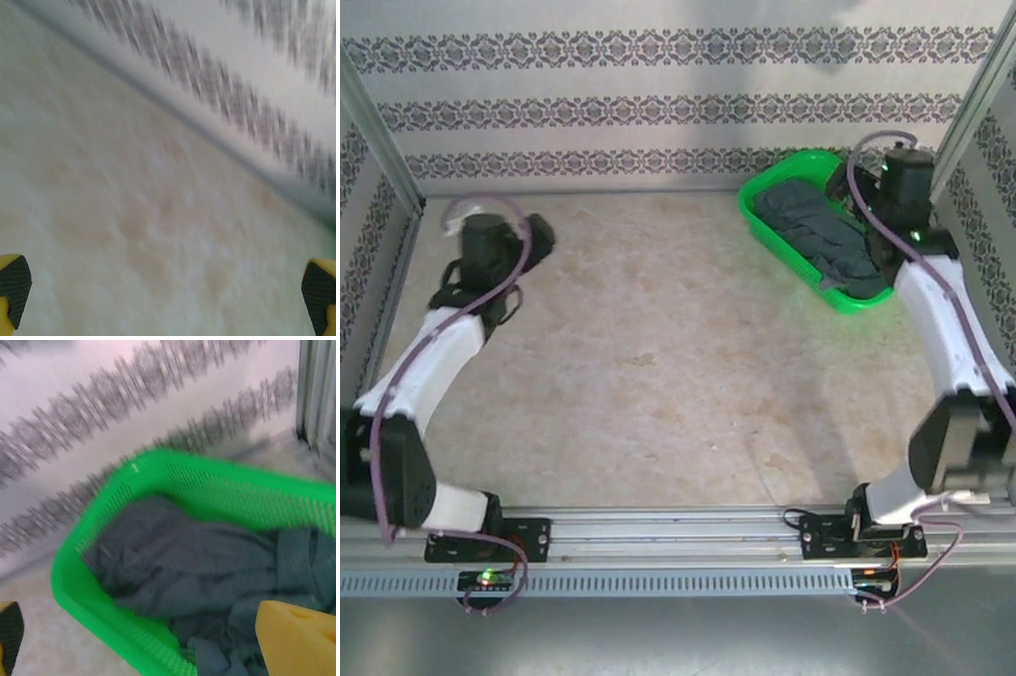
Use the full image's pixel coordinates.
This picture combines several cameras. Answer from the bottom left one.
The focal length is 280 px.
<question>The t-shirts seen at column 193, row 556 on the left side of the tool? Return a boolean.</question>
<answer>False</answer>
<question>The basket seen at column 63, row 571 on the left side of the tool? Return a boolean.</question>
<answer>True</answer>
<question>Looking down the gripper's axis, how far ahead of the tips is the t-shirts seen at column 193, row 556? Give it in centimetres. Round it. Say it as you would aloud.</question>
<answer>Twenty-four centimetres.</answer>
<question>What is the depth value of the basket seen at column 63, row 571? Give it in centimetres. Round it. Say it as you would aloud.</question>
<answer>Thirty-eight centimetres.</answer>
